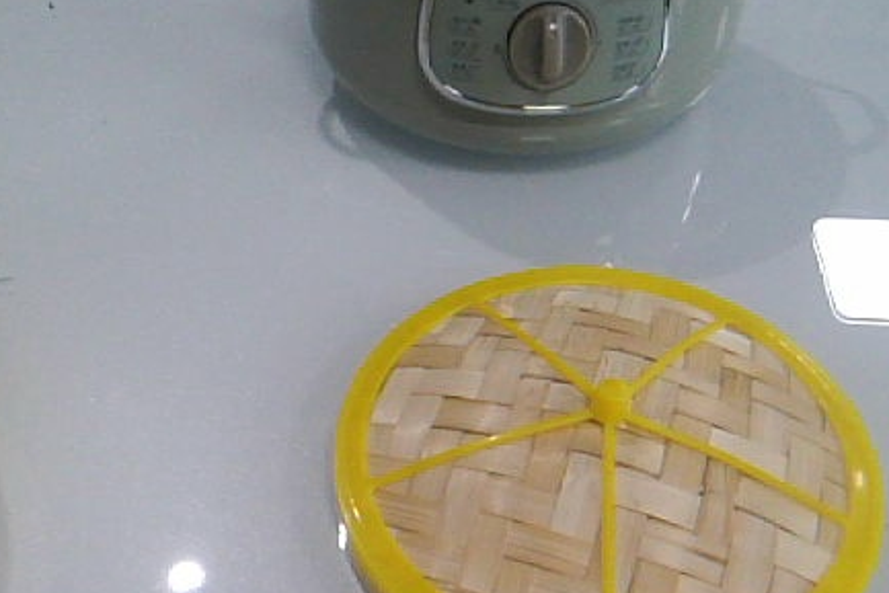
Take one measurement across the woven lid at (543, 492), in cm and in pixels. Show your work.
Physical span ≈ 21.4 cm
Opposite edges: (347, 523), (868, 441)
Span in the image = √((868 − 347)² + (523 − 441)²) = 527 px
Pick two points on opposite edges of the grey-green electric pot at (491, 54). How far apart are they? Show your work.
Physical span ≈ 21.1 cm
Opposite edges: (327, 55), (723, 55)
Span in the image = 723 − 327 = 396 px
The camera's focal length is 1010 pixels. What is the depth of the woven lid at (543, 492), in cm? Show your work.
Distance from the camera = focal length × physical span ÷ span in the image = 1010 × 21.4 ÷ 527 = 41.0 cm
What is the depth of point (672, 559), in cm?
36.4
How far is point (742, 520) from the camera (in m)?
0.376
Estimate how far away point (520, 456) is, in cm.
38.8
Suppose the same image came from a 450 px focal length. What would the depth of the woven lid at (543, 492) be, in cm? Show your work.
Distance from the camera = focal length × physical span ÷ span in the image = 450 × 21.4 ÷ 527 = 18.3 cm
